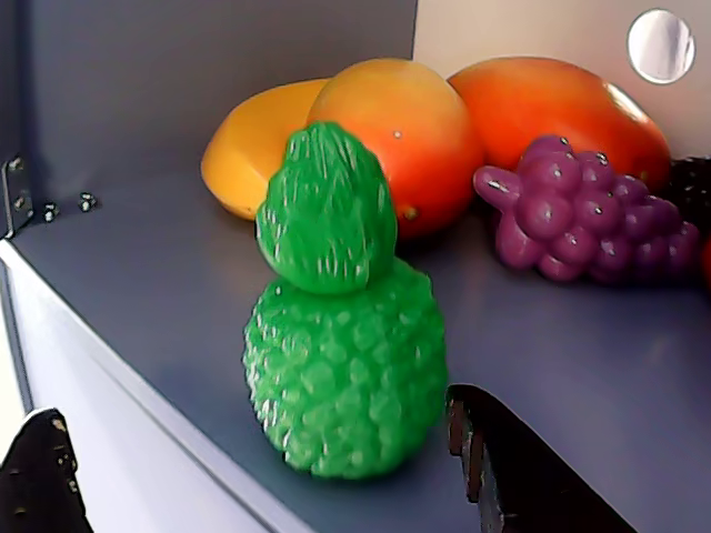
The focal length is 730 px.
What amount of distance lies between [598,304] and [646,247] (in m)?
0.024

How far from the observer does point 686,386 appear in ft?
0.634

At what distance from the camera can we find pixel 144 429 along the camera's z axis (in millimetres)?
192

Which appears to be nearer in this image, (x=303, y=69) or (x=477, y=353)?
(x=477, y=353)

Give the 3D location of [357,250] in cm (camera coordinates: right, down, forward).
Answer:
(-0.4, -0.2, 12.7)

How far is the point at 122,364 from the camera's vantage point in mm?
188

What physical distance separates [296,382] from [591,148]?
0.562 ft

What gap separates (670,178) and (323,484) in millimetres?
188

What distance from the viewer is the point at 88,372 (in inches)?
8.48

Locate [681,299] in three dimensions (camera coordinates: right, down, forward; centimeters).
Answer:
(10.1, 1.2, 24.0)

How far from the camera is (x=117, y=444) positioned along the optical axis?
219mm

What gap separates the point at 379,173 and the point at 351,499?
0.067 metres

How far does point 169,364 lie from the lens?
0.188 m

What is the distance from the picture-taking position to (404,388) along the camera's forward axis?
0.136m

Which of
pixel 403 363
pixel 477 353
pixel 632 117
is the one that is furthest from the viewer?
pixel 632 117

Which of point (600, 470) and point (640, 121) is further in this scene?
point (640, 121)

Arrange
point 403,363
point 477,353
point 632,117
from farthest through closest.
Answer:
1. point 632,117
2. point 477,353
3. point 403,363

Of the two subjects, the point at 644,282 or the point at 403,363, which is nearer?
the point at 403,363

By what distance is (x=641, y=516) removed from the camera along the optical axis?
0.488 ft

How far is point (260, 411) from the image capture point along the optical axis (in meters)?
0.148

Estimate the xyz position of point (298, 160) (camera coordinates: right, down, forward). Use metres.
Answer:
(-0.014, -0.018, 0.126)

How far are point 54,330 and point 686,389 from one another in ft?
0.628

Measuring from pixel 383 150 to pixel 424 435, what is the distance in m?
0.102
